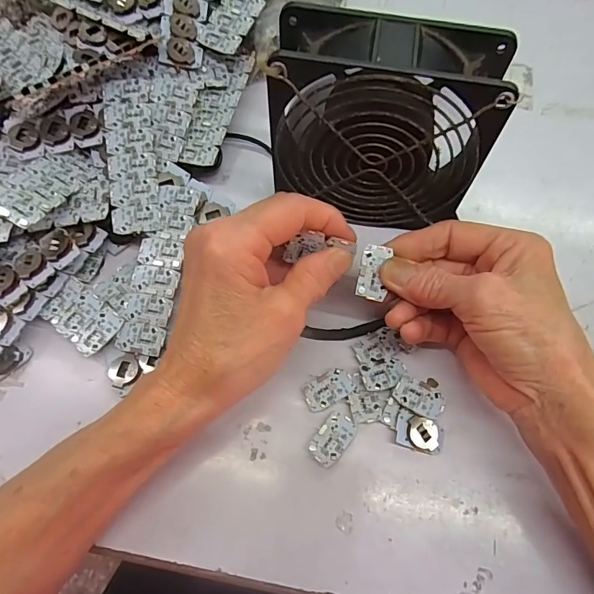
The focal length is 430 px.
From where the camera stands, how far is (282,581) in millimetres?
211

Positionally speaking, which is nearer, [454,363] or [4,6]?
[454,363]

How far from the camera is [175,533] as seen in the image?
8.68 inches

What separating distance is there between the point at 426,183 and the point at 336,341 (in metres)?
0.11

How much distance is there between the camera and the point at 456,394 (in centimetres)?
25.0

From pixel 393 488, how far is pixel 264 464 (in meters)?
0.07

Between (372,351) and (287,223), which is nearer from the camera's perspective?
(287,223)

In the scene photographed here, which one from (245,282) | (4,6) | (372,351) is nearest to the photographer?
(245,282)

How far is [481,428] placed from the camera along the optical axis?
24.1 cm

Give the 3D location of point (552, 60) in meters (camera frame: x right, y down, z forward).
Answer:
(0.223, -0.206, 0.373)

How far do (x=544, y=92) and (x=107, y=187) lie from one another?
35.3cm

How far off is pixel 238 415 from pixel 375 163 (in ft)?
0.54

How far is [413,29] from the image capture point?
0.21 meters

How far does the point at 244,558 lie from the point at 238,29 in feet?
1.12

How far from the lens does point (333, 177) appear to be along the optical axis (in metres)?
0.26

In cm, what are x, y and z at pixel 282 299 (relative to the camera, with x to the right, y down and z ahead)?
(-0.6, 0.1, 19.3)

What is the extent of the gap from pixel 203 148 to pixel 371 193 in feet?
0.39

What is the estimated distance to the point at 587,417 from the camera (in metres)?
0.18

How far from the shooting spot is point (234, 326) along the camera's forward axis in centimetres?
18.5

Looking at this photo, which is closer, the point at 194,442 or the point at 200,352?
the point at 200,352

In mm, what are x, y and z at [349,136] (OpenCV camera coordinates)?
(28, -85, 231)

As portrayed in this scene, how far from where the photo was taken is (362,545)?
21.9cm

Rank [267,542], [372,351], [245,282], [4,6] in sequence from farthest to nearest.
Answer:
[4,6], [372,351], [267,542], [245,282]
